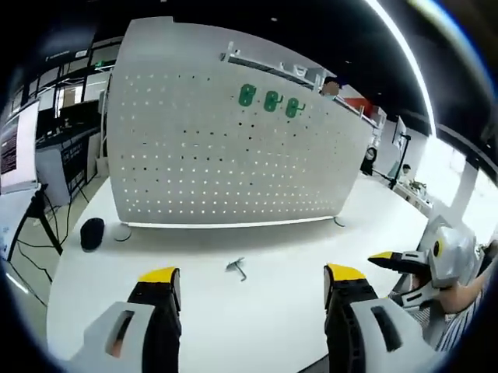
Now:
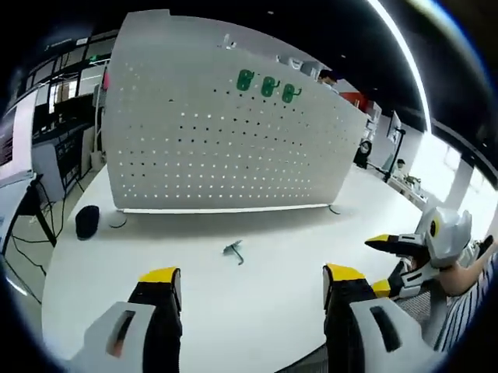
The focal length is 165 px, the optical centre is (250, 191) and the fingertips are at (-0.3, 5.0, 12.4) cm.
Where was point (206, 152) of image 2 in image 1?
[209, 169]
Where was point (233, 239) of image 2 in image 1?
[236, 255]
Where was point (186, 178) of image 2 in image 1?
[189, 194]
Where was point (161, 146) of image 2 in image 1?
[164, 162]
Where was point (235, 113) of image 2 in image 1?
[237, 129]
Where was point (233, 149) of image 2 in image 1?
[236, 165]
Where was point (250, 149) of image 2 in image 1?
[254, 165]
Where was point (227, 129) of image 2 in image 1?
[230, 145]
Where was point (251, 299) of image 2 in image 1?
[253, 314]
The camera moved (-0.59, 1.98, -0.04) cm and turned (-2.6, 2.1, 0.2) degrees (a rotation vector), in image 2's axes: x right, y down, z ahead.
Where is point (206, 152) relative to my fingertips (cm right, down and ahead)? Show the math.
Match in image 1: (209, 169)
Lens distortion: small
Corrected for the turn = (209, 169) rotated by (2.6, -2.1, -0.2) degrees = (202, 161)
Parallax in y = 161 - 152 = 9 px, too small to triangulate
Depth ≈ 32.1 cm
Right of the camera ≈ -8.9 cm
Down from the camera ≈ -7.9 cm
From the fingertips = (right, down, depth) - fingertips = (-8.9, -7.9, 32.1) - (-0.3, 5.0, 12.4) = (-8.6, -12.9, 19.7) cm
Would the fingertips close on that exact spot? no
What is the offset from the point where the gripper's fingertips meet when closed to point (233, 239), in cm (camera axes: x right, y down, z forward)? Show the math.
Match in image 1: (236, 255)
Lens distortion: small
Corrected for the turn = (236, 255) rotated by (2.6, -2.1, -0.2) degrees = (230, 247)
Parallax in y = 247 - 239 = 8 px, too small to triangulate
Depth ≈ 34.6 cm
Right of the camera ≈ -3.6 cm
Down from the camera ≈ 10.4 cm
From the fingertips = (right, down, depth) - fingertips = (-3.6, 10.4, 34.6) - (-0.3, 5.0, 12.4) = (-3.3, 5.4, 22.2) cm
Would the fingertips close on that exact spot? no
